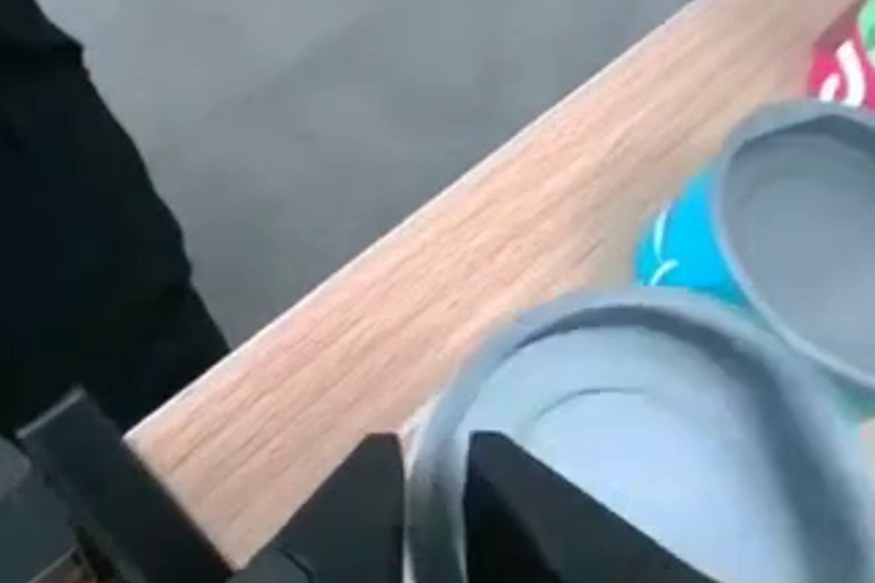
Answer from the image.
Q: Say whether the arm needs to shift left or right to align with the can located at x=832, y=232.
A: It's right for the can located at x=832, y=232.
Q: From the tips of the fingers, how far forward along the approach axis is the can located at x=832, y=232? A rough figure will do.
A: Estimated 8 centimetres.
